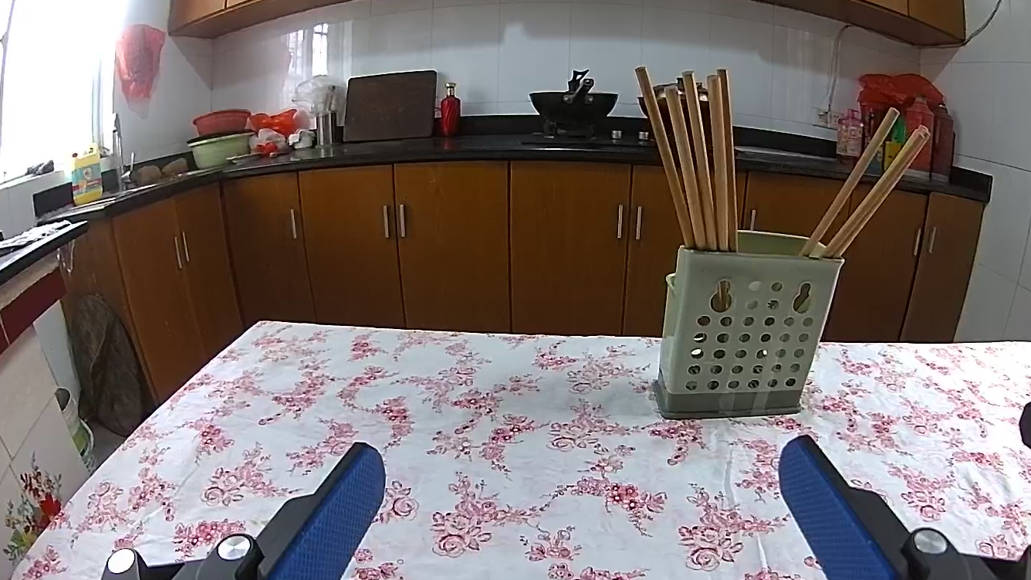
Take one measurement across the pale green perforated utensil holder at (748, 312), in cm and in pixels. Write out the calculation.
True span ~ 15.3 cm
Opposite edges: (737, 416), (758, 232)
Apparent span = sqrt((758 - 737)**2 + (416 - 232)**2) = 185 px
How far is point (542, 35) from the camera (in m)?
1.72
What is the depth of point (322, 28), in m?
1.65
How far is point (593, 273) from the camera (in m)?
1.52
